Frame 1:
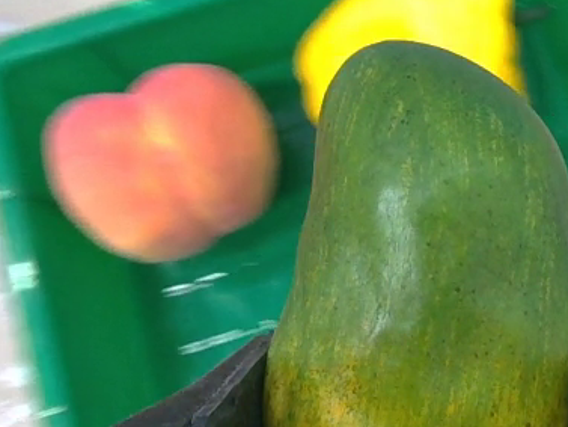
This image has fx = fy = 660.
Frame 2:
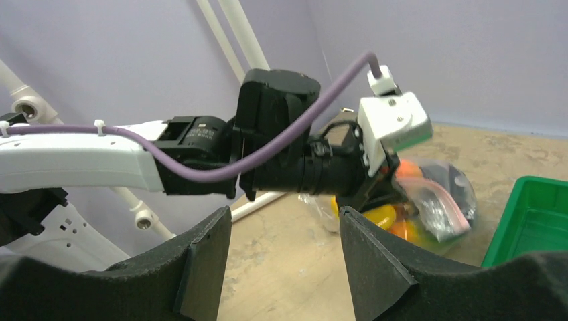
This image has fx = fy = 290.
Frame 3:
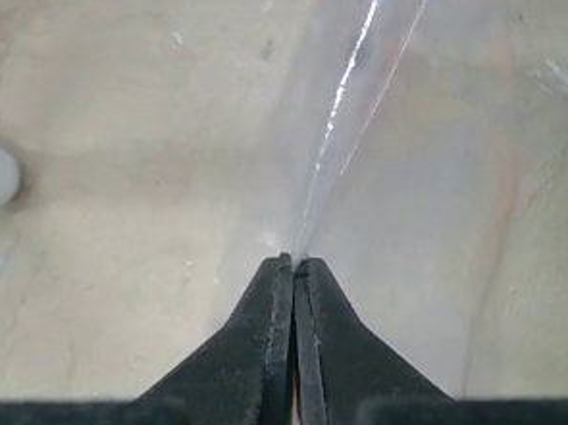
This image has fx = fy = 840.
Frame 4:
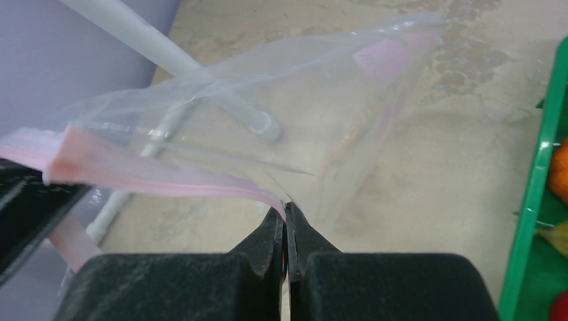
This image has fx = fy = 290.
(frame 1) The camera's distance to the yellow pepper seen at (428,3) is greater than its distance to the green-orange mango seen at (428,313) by five inches.
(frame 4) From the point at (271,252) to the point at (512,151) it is fourteen inches.
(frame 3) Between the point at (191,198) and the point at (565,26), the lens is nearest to the point at (565,26).
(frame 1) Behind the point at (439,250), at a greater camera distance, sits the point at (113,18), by seven inches.
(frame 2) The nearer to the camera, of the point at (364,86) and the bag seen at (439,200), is the bag seen at (439,200).
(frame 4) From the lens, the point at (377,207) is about fifteen inches away.
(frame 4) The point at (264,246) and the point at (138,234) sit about twenty inches from each other.
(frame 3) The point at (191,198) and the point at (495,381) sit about seven inches from each other.
